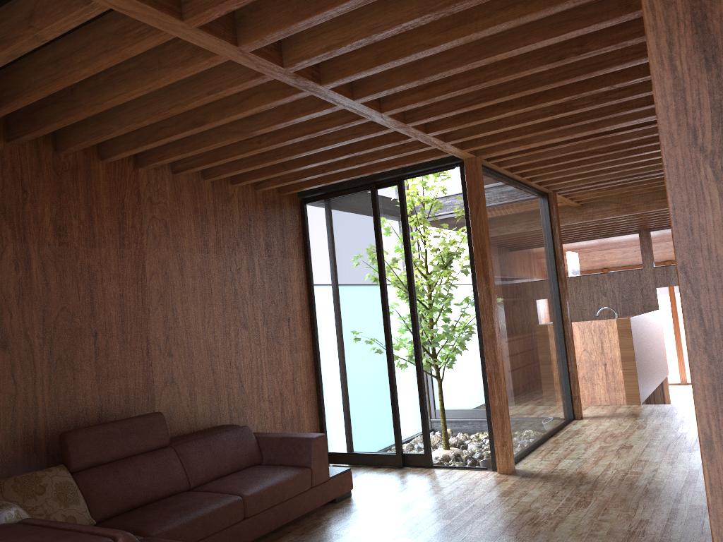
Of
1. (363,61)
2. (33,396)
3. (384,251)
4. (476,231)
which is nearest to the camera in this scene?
(363,61)

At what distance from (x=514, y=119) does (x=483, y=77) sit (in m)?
0.85

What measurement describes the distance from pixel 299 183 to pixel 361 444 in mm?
2198

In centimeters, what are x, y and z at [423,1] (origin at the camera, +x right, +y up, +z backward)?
(20, 103, -236)

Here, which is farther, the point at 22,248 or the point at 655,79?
the point at 22,248

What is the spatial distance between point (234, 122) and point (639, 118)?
254 centimetres

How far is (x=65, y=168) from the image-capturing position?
3.59 metres

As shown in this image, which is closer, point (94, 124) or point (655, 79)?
point (655, 79)

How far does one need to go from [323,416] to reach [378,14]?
11.9 ft

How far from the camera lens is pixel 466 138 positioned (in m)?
4.08

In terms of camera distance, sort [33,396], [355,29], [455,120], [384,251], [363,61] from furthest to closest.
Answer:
[384,251] → [455,120] → [33,396] → [363,61] → [355,29]

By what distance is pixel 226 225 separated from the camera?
15.3 ft

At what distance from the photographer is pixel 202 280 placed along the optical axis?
438 cm

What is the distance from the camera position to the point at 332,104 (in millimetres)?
3253

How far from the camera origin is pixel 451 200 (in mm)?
6977

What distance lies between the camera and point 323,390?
17.5 ft

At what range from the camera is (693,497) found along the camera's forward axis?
356 cm

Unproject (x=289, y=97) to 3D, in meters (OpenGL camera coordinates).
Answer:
(-0.40, 0.86, -3.06)

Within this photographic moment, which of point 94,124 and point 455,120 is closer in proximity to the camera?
point 94,124

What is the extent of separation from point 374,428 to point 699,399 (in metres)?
4.74

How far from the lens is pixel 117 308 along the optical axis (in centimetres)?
377

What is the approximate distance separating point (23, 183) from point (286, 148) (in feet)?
5.09

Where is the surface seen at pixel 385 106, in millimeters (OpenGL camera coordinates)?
(77, 917, -3407)
